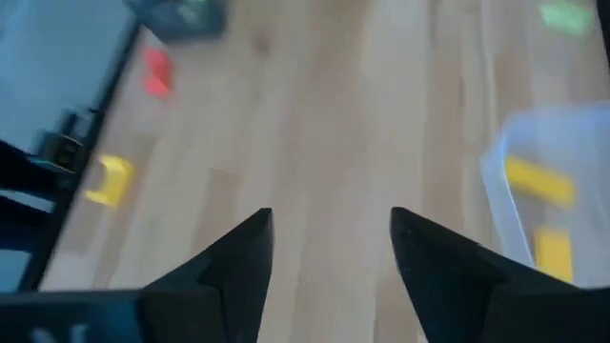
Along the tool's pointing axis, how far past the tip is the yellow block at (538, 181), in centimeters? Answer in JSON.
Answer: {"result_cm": 25.2}
